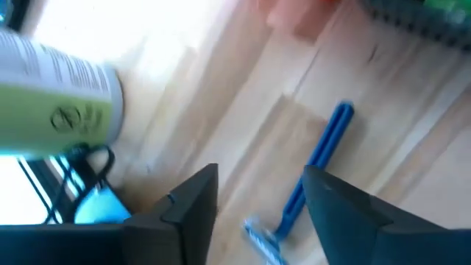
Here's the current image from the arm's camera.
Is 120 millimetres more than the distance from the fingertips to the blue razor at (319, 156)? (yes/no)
yes

